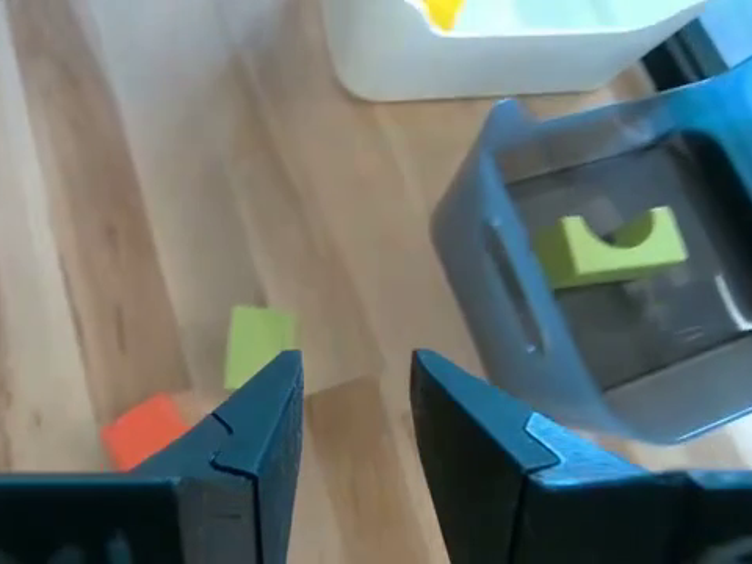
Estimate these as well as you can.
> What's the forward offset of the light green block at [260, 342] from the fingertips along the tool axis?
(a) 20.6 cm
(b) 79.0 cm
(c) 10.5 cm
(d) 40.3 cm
(c)
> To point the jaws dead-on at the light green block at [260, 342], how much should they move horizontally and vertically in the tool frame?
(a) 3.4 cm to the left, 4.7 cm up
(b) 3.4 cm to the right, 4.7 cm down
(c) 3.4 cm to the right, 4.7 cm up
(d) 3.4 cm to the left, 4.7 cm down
(d)
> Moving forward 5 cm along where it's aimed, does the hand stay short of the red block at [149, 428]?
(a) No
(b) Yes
(b)
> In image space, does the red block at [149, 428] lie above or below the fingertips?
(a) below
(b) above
(a)
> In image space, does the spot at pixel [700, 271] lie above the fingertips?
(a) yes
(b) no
(a)
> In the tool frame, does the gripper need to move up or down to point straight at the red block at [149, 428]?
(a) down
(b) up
(a)
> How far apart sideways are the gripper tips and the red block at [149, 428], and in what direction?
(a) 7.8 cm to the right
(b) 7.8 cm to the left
(b)
